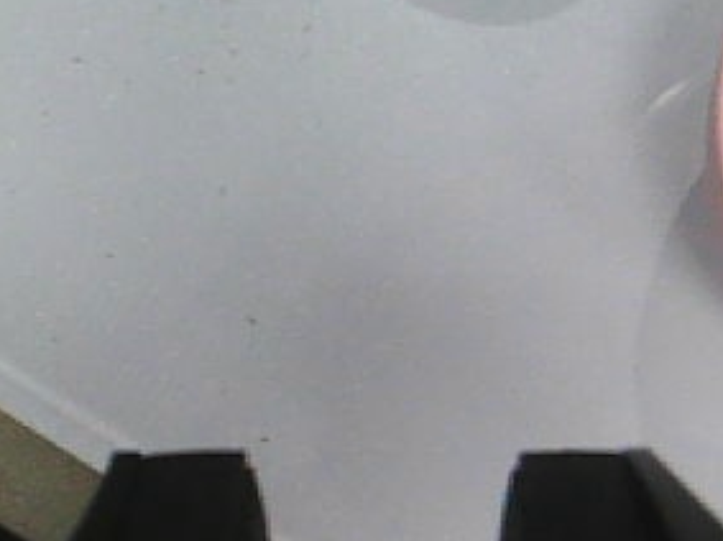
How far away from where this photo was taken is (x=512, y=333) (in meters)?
0.315

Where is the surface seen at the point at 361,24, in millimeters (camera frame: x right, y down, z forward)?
(0, -66, 333)

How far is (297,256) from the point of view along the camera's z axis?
31.7cm

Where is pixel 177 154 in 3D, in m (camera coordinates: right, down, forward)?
(-0.047, -0.030, 0.322)

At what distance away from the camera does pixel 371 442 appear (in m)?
0.307

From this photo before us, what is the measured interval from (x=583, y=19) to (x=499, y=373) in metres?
0.101

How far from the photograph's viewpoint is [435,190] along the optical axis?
32.3 cm

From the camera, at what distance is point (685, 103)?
0.333 meters

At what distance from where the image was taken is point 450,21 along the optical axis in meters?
0.335

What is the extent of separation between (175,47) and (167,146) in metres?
0.028

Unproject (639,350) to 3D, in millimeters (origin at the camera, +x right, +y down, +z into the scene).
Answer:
(70, 20, 316)

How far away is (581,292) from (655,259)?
0.022m

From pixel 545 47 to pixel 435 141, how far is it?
0.135ft

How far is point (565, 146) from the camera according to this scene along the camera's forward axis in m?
0.328

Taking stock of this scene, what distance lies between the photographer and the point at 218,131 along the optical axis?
0.324 m

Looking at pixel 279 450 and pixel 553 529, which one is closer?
pixel 553 529

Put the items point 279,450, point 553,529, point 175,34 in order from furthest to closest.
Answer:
point 175,34 → point 279,450 → point 553,529

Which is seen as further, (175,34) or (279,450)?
(175,34)

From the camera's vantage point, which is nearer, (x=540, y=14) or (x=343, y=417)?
(x=343, y=417)

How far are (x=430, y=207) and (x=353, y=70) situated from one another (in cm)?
4.3

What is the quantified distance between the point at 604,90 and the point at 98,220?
0.137 metres

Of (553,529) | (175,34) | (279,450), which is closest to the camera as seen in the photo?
(553,529)

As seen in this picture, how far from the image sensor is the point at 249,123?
32.5 cm
